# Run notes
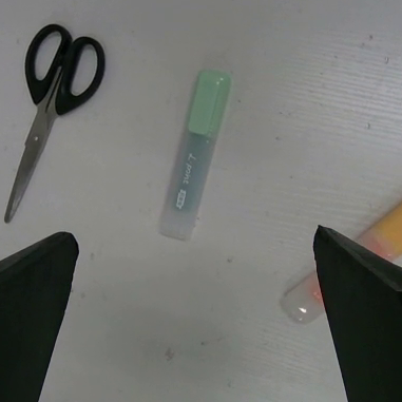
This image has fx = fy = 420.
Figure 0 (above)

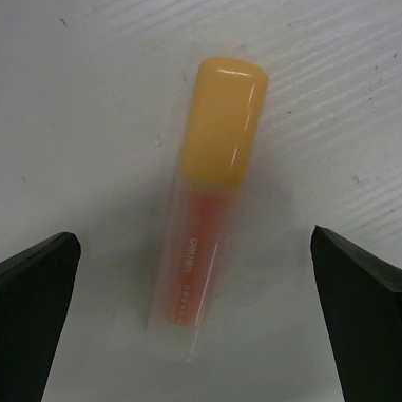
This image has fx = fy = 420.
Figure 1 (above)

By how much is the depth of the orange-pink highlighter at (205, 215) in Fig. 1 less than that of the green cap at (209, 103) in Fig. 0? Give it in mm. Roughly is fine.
129mm.
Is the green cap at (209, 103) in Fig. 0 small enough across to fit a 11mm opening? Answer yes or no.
No.
